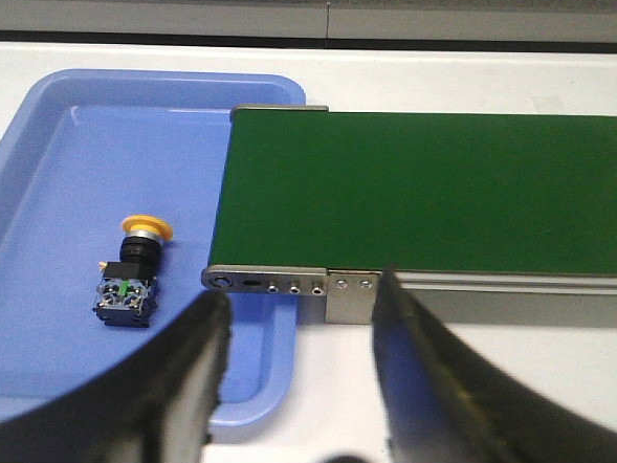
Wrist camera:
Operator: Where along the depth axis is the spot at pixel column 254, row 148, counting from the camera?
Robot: It's about 38.9cm away.
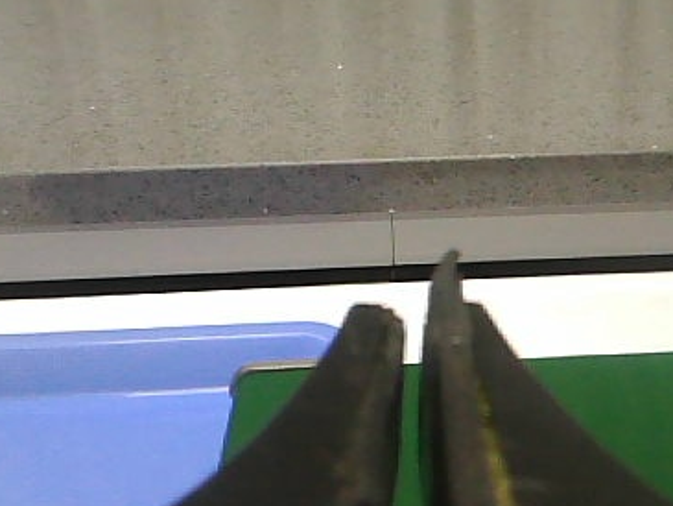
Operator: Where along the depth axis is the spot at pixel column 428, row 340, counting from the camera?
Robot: It's about 11.0cm away.
